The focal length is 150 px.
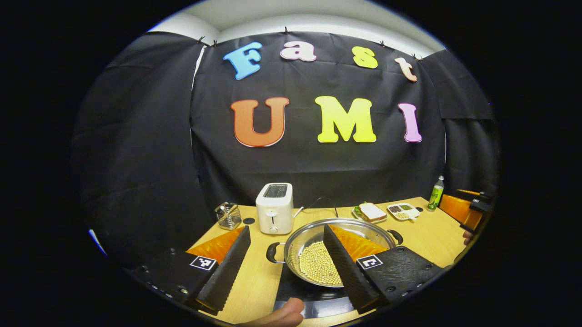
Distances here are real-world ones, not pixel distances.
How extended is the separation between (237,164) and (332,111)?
1.956 ft

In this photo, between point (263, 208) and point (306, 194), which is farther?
point (306, 194)

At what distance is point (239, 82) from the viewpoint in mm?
671

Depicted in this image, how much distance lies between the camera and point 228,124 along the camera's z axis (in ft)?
2.279

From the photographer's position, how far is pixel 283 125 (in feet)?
2.375

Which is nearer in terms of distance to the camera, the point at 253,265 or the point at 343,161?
the point at 253,265

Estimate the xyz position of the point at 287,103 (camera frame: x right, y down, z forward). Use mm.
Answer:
(-13, -372, 704)

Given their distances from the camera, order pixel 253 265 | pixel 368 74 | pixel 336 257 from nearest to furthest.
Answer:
pixel 336 257, pixel 253 265, pixel 368 74

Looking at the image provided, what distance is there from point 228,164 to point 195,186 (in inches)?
9.19

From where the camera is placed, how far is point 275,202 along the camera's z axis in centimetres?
44.7

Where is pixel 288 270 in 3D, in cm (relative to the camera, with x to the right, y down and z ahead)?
(-0.2, 28.4, 26.4)

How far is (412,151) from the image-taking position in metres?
0.689

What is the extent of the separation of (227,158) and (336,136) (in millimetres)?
591

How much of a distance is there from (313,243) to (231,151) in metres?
0.610

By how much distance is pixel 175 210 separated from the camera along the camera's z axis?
51.0 centimetres

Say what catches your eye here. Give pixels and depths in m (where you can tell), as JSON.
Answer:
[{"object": "black induction cooktop", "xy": [313, 297]}, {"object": "wire utensil holder", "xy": [228, 215]}, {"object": "steel pot", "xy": [301, 239], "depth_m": 0.317}, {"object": "white toaster", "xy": [274, 208], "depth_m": 0.441}]

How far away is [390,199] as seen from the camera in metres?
0.760

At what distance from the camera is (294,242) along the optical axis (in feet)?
0.977
